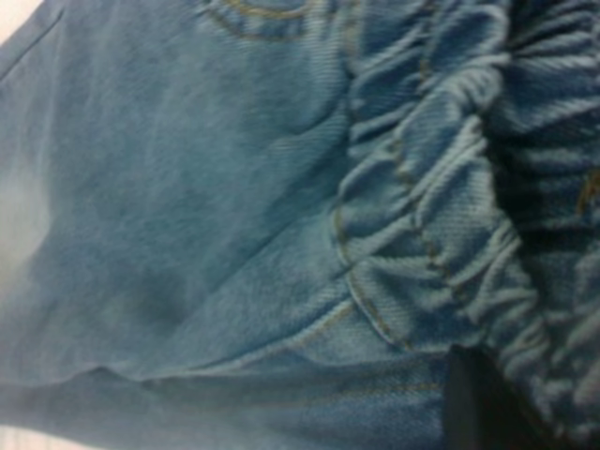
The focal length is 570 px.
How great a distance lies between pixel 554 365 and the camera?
0.114 m

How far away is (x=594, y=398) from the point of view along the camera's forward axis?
0.099 metres

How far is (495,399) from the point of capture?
99 millimetres

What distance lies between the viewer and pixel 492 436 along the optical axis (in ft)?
0.287

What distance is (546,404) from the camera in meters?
0.115

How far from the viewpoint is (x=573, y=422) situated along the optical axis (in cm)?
10.5

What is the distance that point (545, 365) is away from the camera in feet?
0.380

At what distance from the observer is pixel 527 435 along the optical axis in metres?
0.088
